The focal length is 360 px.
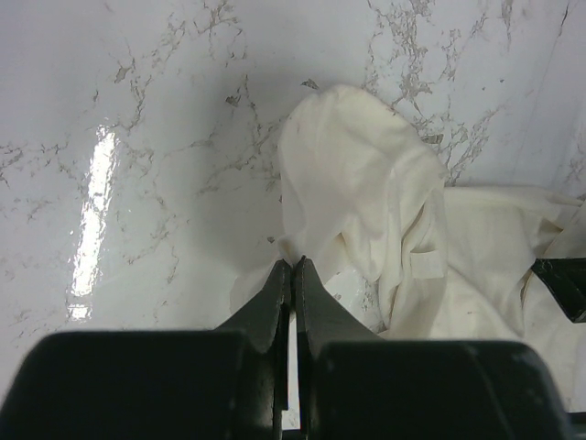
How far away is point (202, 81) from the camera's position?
0.250 meters

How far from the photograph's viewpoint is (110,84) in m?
0.231

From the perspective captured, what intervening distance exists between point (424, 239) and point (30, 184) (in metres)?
0.305

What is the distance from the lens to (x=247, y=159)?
0.273m

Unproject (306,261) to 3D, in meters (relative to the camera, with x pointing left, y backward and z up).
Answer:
(-0.003, -0.138, -0.015)

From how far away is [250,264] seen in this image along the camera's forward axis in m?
0.292

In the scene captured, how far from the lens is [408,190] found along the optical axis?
30.5cm

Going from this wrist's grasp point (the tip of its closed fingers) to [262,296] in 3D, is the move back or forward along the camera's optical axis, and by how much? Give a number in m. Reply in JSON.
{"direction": "back", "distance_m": 0.049}

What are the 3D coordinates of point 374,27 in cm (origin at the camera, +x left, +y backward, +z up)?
(-6.1, -28.3, 15.4)

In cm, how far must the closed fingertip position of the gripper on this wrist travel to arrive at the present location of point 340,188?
13.2

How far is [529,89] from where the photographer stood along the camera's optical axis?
35.1 centimetres

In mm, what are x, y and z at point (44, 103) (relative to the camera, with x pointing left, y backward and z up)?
(158, -222, 74)

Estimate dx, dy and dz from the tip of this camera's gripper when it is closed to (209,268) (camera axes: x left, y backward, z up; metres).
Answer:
(0.068, -0.132, -0.018)

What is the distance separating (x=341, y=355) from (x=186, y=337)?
0.015 metres

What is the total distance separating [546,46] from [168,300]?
0.419 m

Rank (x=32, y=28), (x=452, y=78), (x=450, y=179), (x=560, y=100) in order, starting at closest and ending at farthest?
(x=32, y=28)
(x=452, y=78)
(x=450, y=179)
(x=560, y=100)

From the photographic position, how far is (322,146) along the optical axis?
0.265 m

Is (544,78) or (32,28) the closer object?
(32,28)

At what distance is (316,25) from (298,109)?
0.236 ft

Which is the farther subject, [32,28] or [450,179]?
[450,179]

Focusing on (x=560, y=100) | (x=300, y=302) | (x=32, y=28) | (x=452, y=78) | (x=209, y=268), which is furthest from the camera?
(x=560, y=100)

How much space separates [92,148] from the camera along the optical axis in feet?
0.774

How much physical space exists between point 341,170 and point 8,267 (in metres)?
0.237

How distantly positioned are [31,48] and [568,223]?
19.54 inches

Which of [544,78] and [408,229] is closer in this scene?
[408,229]

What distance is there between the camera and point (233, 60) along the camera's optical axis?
0.253 metres

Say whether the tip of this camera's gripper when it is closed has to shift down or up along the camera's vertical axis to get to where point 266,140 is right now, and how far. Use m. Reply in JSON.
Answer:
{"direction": "up", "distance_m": 0.081}
